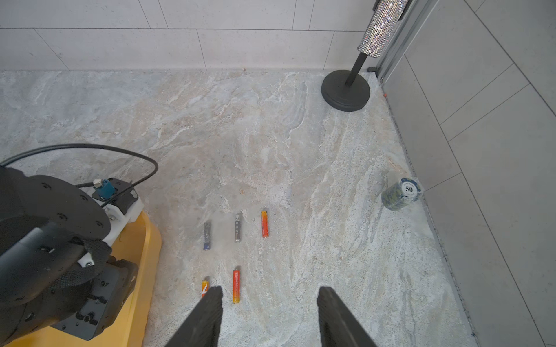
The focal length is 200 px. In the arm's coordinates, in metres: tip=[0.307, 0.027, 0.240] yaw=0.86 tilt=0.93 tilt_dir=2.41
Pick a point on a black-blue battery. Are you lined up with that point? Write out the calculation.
Black-blue battery: at (207, 223)
Going straight down, the gripper lands at: (266, 291)
Gap right in the image ≈ -0.104 m
Gap up in the image ≈ 0.096 m
Image right, in the arm's axes = (cos(yaw), sin(yaw)) = (cos(0.86), sin(0.86)) = (0.652, 0.758)
Image up, in the arm's axes = (-sin(yaw), cos(yaw)) = (-0.758, 0.652)
Move = gap right × image right + gap up × image up = -0.104 × (0.652, 0.758) + 0.096 × (-0.758, 0.652) = (-0.141, -0.016) m
Target = tip + move = (0.307, 0.027) + (-0.141, -0.016) = (0.166, 0.011) m
Length of the move = √((-0.141)² + (-0.016)²) = 0.142 m
Lined up (within 0.02 m)? 0.142 ≥ 0.02, so no
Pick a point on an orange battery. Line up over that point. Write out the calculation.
Orange battery: at (263, 212)
Going straight down, the gripper lands at: (266, 291)
Gap right in the image ≈ -0.008 m
Gap up in the image ≈ 0.115 m
Image right, in the arm's axes = (cos(yaw), sin(yaw)) = (cos(0.86), sin(0.86)) = (0.652, 0.758)
Image up, in the arm's axes = (-sin(yaw), cos(yaw)) = (-0.758, 0.652)
Move = gap right × image right + gap up × image up = -0.008 × (0.652, 0.758) + 0.115 × (-0.758, 0.652) = (-0.092, 0.069) m
Target = tip + move = (0.307, 0.027) + (-0.092, 0.069) = (0.215, 0.096) m
Length of the move = √((-0.092)² + 0.069²) = 0.115 m
Already lined up (within 0.02 m)? 0.115 ≥ 0.02, so no
